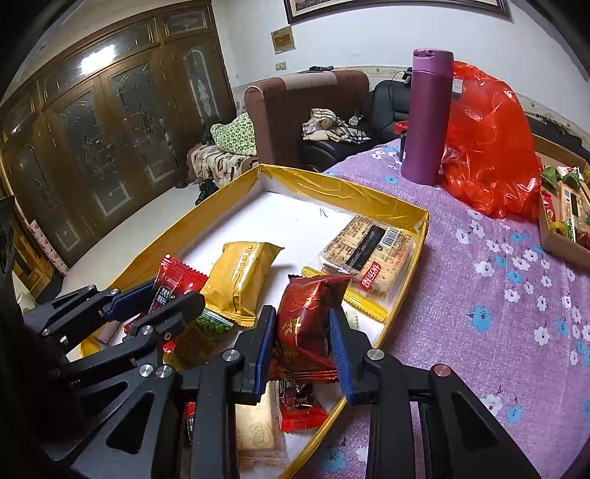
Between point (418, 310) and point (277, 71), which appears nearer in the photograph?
point (418, 310)

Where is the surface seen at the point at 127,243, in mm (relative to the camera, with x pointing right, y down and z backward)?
(-1744, -97, -1794)

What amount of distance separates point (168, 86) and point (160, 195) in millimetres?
1462

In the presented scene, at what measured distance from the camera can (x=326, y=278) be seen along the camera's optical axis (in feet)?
0.402

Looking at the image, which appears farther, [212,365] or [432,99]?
[432,99]

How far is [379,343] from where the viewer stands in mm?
119

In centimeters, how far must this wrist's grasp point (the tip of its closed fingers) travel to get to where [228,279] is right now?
8.3

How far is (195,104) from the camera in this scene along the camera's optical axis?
225.7 cm

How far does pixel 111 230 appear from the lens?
2.130m

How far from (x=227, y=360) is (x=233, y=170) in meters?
1.734

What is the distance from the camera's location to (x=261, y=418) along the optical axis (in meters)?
0.117

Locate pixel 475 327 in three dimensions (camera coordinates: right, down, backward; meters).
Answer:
(0.151, 0.064, -0.146)

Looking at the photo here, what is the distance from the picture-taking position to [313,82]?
1.067 m

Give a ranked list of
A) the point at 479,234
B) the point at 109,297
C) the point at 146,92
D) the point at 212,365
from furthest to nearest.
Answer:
the point at 146,92 > the point at 479,234 > the point at 109,297 > the point at 212,365

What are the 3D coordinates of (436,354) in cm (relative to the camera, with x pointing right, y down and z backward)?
(10.5, 7.9, -14.1)

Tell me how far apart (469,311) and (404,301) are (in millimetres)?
66

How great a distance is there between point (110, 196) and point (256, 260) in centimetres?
298.2

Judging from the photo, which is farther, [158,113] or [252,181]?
[158,113]

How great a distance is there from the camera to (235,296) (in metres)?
0.173

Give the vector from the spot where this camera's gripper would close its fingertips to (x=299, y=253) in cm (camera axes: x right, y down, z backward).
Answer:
(-0.3, -3.6, -10.0)

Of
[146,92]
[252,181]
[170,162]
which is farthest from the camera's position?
[170,162]

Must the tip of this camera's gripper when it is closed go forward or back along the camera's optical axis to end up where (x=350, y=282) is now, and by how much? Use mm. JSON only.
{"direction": "forward", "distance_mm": 53}

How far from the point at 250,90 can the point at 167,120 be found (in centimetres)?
196.3

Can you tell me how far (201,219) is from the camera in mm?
252

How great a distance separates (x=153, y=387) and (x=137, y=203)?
3105 millimetres

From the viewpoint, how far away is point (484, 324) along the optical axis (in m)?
0.145

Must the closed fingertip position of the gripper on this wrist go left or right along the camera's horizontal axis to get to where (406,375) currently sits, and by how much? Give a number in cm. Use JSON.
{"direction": "right", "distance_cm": 3.8}
